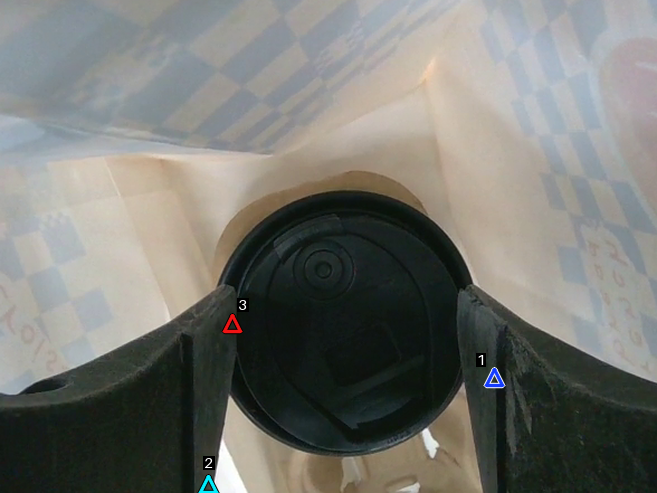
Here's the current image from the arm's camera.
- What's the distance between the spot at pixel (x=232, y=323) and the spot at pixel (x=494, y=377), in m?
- About 0.070 meters.
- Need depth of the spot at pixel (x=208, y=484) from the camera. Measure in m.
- It's roughly 0.115 meters from the lens.
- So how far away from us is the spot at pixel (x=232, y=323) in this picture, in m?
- The depth is 0.135 meters.
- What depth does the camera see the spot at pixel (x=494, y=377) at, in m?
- That's 0.104 meters.
